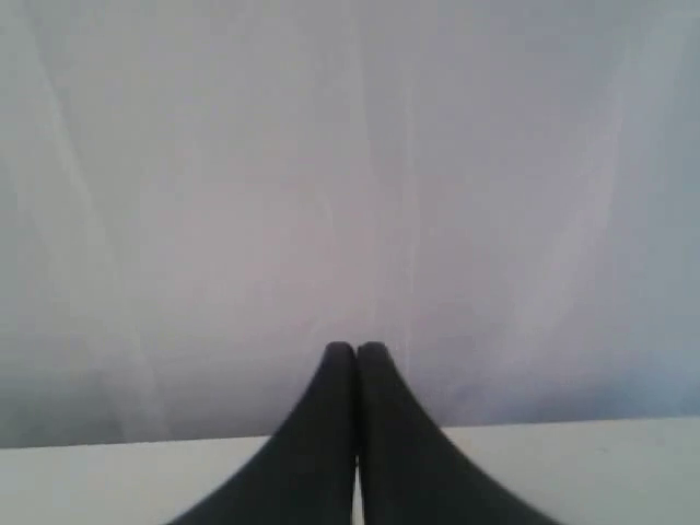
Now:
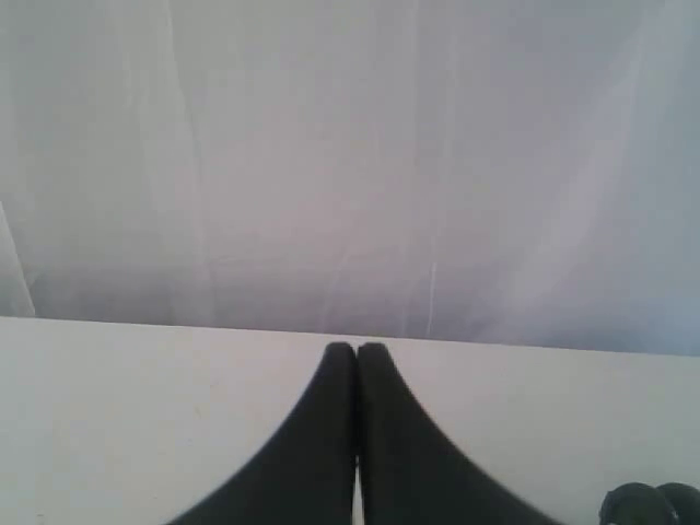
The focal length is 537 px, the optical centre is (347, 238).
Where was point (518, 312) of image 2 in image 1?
[504, 380]
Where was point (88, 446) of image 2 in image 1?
out of view
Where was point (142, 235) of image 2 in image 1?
[67, 344]
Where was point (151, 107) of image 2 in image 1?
[55, 209]
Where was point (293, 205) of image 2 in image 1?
[242, 297]
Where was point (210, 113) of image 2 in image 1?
[129, 210]
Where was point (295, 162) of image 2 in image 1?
[239, 254]
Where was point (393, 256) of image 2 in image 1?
[362, 338]
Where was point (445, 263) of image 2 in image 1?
[421, 340]
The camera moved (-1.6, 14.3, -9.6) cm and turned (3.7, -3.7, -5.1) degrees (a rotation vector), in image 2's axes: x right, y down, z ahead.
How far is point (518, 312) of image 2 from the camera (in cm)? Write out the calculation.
Same point in image 1: (504, 380)
Lens distortion: small
Corrected for the turn = (504, 380) rotated by (-3.7, 3.7, 5.1) degrees = (531, 437)
Disparity in y = 437 - 312 = 125 px
Pixels from centre = 437 - 238 = 199 px
Depth = (focal length * move down - pixels from centre * move ahead) / disparity = (537 * 14.3 - 199 * (-9.6)) / 125 = (7679.1 - (-1910.4)) / 125 = 9589.5 / 125 = 76.7 cm
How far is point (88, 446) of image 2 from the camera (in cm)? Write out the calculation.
Same point in image 1: out of view, so can't triangulate
Estimated depth ~ 55.4 cm
